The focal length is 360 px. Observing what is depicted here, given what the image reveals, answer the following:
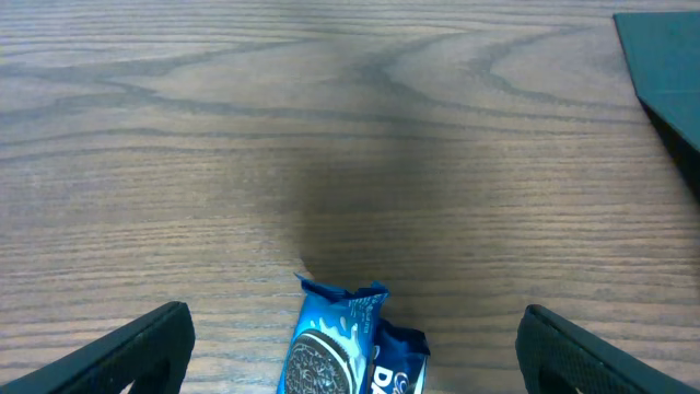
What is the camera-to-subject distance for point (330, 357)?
0.578 feet

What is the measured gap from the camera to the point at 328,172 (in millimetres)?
252

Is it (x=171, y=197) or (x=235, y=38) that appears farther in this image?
(x=235, y=38)

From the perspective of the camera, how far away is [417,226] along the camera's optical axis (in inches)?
9.47

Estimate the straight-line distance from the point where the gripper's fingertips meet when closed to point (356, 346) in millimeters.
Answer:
95

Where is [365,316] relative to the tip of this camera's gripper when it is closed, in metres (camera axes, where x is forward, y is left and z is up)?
(0.092, -0.008, -0.029)

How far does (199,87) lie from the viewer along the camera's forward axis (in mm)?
275

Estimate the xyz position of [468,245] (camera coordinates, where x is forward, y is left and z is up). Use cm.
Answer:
(23.6, -7.7, -3.2)

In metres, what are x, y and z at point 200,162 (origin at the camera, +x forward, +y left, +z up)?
(0.255, 0.110, 0.025)

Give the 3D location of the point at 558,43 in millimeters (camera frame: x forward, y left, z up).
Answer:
(285, -166, 125)

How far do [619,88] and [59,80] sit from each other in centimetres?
43.9

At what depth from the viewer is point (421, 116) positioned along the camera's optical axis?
26.6 centimetres

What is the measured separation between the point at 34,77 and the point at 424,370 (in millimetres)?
360

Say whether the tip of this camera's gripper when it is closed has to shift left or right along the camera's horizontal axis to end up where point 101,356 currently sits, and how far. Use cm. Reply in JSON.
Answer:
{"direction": "left", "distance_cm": 4.5}

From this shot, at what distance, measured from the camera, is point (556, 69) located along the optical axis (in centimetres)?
27.8

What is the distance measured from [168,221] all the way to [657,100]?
0.366 metres

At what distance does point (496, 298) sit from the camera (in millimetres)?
226

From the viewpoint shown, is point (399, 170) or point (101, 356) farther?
point (399, 170)

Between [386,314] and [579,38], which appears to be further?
[579,38]

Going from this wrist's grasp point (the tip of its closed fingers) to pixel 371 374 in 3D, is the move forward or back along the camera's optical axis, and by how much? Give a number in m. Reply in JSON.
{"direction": "forward", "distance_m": 0.094}

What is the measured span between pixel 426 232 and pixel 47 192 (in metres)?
0.268

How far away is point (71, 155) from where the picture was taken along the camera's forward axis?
258 mm

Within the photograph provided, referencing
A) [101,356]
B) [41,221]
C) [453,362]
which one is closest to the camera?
[101,356]

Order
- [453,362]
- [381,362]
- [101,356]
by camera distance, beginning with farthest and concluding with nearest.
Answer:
[453,362] → [381,362] → [101,356]

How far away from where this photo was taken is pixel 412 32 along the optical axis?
28.9cm

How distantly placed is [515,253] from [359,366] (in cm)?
12.7

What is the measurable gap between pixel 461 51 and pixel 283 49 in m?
0.142
